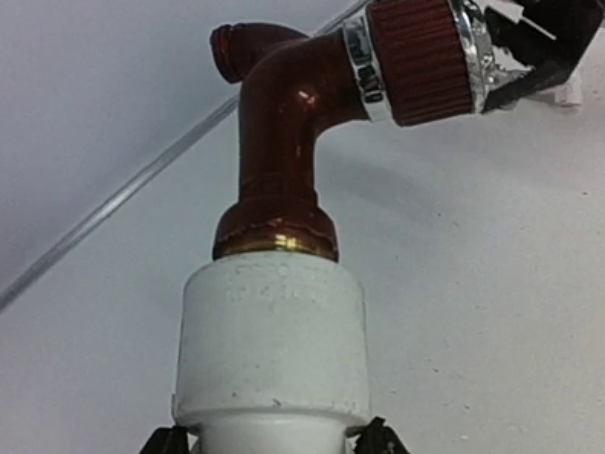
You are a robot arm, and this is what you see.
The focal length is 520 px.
camera-to-spot at (370,337) distance (centimeters): 44.0
estimated 3D distance, the spot at (326,448) to the spot at (118,324) (centimeters): 48.5
relative depth the spot at (283,90) wrt the spot at (301,375) (centimeters): 3.3
direct distance the spot at (283,90)–the spot at (370,337) (centimeters): 35.1
distance from camera to the spot at (326,448) (centimeters): 8.3
